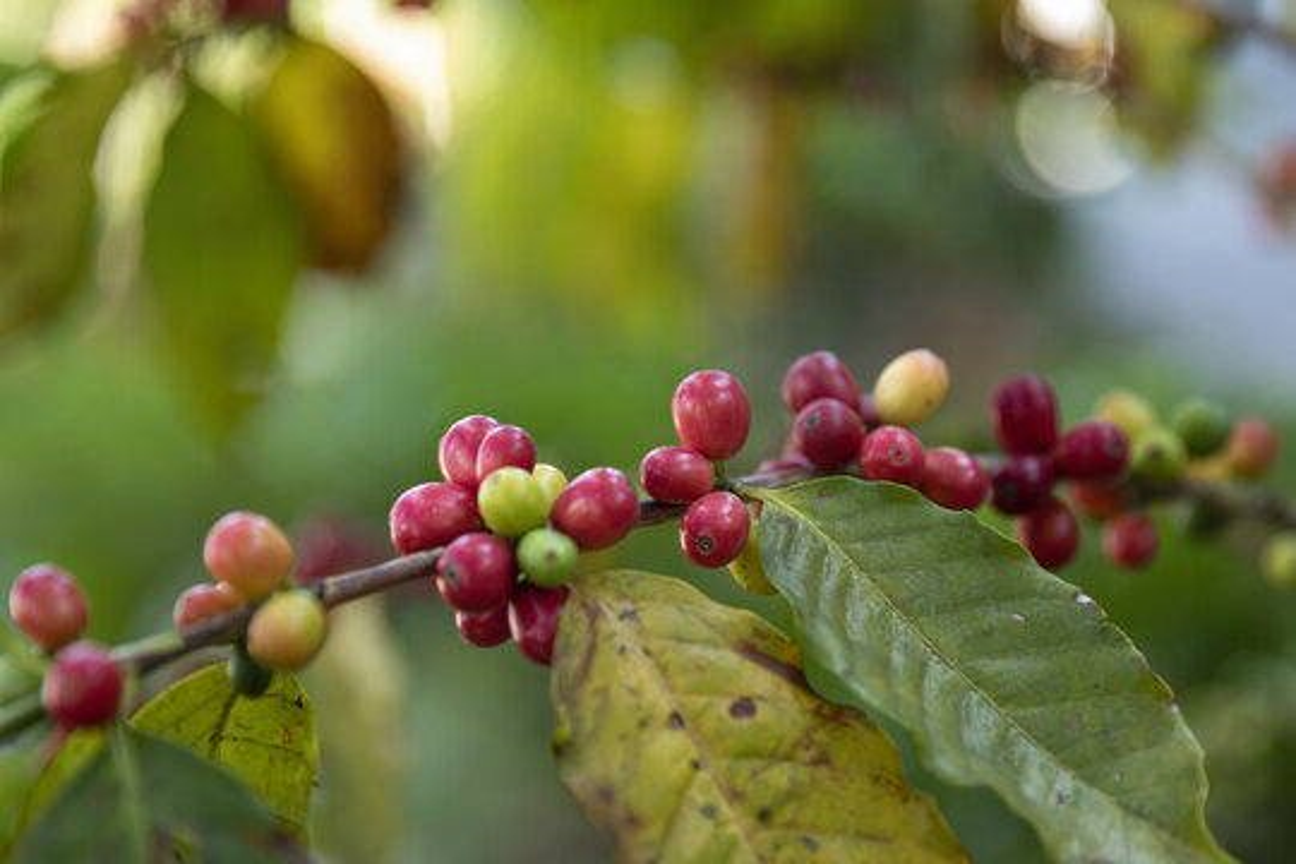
For the green leaf at column 219, row 255 and the coffee cherry at column 711, row 414, how much farther from the camera is the first (inches)? Reply in plain English.
=> It's 9.8 inches deeper.
what is distance of the cluster of coffee cherries at column 510, row 531 to the camera
Answer in inches. Reply in plain English.
=> 11.0 inches from the camera.
Say whether the spot at pixel column 224, row 618 is located less than 20 inches from the camera that shot this. Answer yes or no.
=> yes
How far does the red coffee cherry at column 433, row 517 lie from the point of view of this shot (inches)? Reply in plain English.
=> Depth: 11.2 inches.
